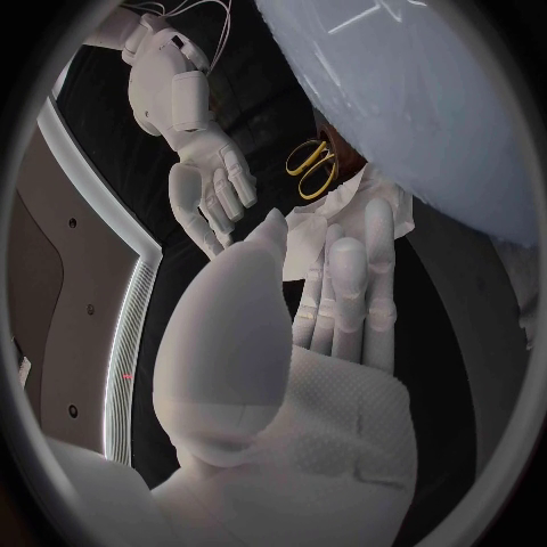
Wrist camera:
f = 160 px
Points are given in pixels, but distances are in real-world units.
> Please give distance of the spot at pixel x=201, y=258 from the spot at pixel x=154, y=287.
0.713 metres
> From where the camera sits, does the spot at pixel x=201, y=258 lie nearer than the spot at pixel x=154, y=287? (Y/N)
Y
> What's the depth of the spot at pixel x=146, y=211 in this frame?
1.048 metres
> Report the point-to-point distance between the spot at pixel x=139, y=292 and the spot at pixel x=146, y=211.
0.578 metres
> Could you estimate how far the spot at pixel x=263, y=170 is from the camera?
1.029 metres
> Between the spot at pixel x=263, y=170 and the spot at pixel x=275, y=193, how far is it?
0.267 metres
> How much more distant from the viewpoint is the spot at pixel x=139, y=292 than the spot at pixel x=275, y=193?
0.184 metres
